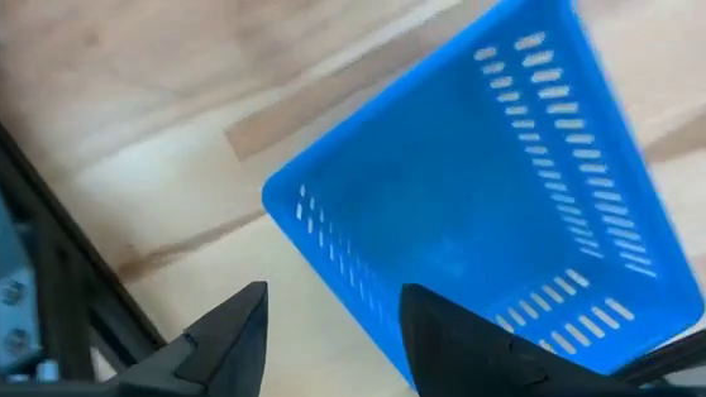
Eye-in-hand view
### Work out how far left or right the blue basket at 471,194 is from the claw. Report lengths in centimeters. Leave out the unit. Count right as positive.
+7.4

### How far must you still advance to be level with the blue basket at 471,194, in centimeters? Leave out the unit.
10.4

